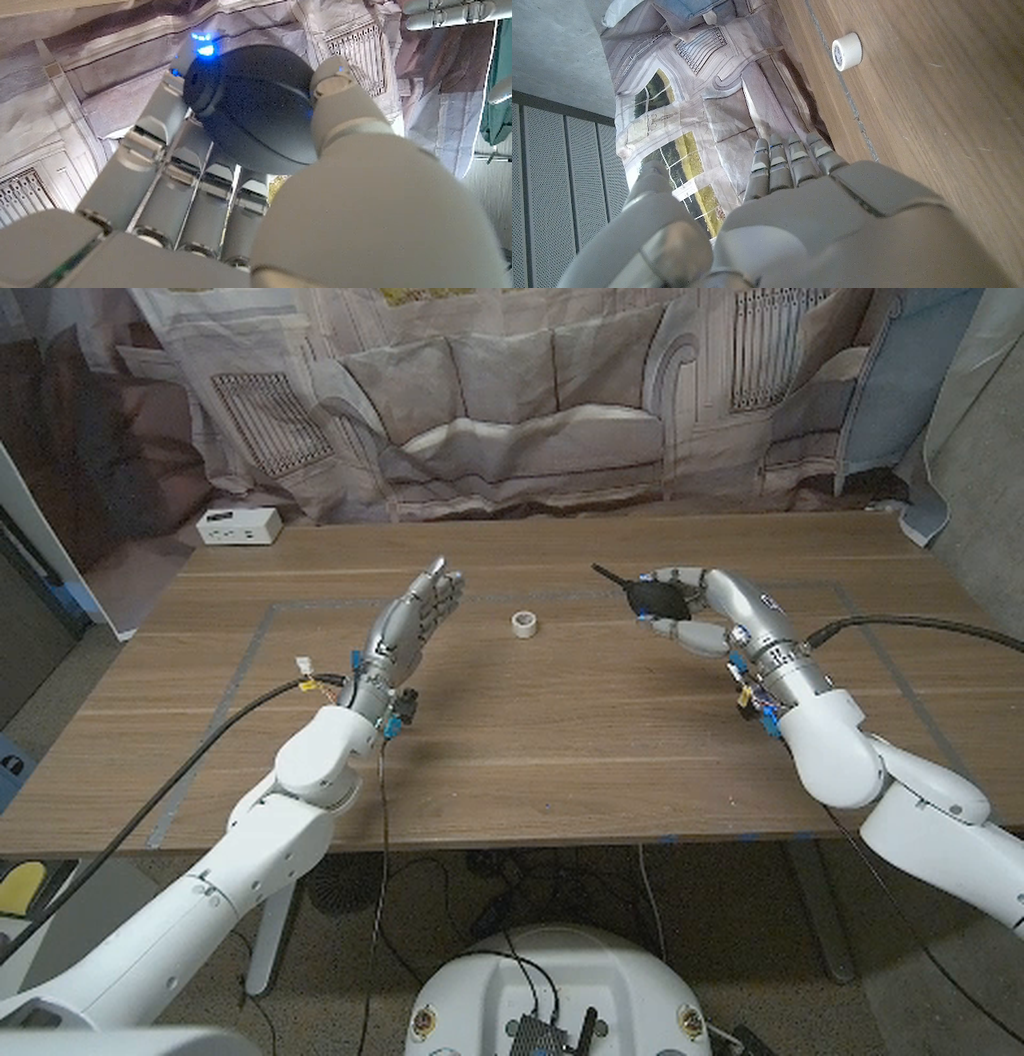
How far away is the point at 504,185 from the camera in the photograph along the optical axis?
192.6 centimetres

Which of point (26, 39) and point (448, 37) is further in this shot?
point (448, 37)

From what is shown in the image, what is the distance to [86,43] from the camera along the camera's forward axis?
1.681ft

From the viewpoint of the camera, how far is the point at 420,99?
1.017 m

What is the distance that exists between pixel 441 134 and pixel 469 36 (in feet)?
0.909

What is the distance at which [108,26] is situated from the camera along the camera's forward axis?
21.13 inches

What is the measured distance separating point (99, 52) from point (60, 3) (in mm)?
85

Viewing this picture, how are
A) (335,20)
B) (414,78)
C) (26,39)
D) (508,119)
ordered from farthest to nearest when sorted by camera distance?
(508,119), (414,78), (335,20), (26,39)

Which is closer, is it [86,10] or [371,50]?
[86,10]

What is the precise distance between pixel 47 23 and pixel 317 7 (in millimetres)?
606

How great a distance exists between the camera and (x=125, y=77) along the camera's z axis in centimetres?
53.8

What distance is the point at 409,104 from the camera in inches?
39.15

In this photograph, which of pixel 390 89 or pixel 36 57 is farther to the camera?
pixel 390 89

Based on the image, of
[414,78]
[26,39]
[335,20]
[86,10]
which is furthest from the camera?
[414,78]

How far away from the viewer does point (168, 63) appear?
58.6cm

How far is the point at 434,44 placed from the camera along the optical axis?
40.33 inches

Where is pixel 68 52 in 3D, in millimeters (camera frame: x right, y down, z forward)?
(-330, -147, 495)

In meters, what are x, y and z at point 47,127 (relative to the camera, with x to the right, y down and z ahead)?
(-0.357, -0.026, 0.464)

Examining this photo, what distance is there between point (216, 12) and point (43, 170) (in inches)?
17.99

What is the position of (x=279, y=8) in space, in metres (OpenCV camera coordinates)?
(0.048, -0.292, 0.744)

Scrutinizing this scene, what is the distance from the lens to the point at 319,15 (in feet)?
2.608

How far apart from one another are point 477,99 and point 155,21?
3.180 feet

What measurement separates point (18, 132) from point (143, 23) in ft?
0.948
